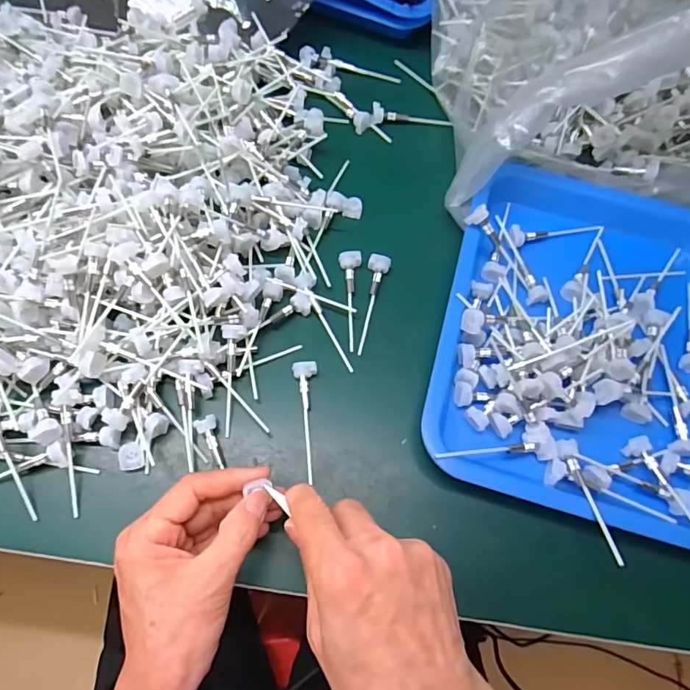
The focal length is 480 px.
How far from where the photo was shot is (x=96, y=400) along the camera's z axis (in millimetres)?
339

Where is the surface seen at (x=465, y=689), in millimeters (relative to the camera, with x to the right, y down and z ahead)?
(53, 152, 209)

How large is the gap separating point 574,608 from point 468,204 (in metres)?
0.316

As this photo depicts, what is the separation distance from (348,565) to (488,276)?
0.276 metres

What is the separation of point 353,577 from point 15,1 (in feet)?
2.285

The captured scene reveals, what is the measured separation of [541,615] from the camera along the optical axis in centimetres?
32.5

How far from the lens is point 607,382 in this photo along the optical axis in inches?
13.84

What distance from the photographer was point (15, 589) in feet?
3.117

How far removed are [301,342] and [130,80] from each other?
0.832 feet

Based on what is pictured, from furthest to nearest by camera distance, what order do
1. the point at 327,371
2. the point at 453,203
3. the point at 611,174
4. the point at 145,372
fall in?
the point at 611,174
the point at 453,203
the point at 327,371
the point at 145,372

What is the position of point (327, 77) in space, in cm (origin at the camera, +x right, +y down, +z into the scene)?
(-1.9, -27.0, 48.6)

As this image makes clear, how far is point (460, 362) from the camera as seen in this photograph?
367 mm

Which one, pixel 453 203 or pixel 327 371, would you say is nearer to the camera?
pixel 327 371

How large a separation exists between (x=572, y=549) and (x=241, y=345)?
0.910ft

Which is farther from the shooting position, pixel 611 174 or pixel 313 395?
pixel 611 174

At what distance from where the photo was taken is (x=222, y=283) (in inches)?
13.89

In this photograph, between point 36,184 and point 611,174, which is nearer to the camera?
point 36,184

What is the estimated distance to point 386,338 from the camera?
0.397m

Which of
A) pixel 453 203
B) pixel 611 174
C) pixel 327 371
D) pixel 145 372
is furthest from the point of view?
pixel 611 174

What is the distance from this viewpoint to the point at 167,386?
1.189 feet

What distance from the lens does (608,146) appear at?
449 millimetres

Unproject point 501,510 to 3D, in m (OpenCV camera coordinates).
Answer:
(0.111, 0.119, 0.343)

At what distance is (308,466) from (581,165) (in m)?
0.387
